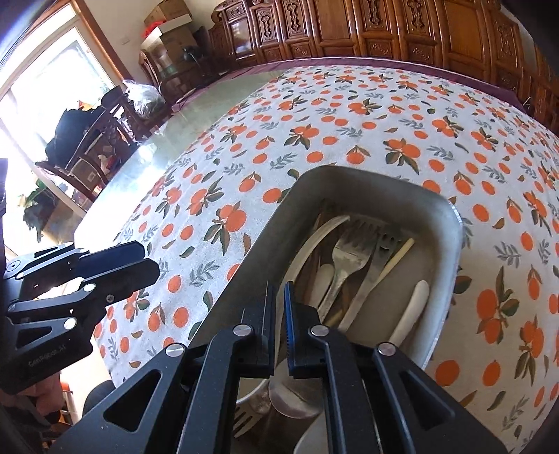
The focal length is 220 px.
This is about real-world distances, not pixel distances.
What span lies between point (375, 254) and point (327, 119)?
0.23 metres

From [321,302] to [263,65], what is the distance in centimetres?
148.6

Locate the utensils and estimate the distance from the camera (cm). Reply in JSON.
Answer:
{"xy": [346, 262], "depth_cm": 14.9}

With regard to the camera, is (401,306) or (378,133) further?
(378,133)

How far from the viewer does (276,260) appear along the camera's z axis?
0.536 ft

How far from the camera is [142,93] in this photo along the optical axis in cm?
120.8

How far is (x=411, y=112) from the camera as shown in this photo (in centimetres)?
24.7

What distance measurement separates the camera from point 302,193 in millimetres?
163

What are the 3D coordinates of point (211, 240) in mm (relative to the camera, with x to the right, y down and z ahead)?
(-74, 5, 229)

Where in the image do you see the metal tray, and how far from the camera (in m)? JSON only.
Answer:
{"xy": [450, 265], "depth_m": 0.097}

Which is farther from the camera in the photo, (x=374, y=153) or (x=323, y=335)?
(x=374, y=153)

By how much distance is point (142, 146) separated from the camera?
56.8cm

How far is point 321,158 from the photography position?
24.4 cm

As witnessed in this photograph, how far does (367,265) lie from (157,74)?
1935mm

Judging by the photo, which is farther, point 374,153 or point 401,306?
point 374,153

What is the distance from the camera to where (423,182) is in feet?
0.60

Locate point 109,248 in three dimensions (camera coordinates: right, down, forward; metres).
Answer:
(-0.121, 0.009, 0.119)

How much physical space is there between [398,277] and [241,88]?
2.086 ft

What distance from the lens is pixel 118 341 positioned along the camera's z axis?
0.647 ft
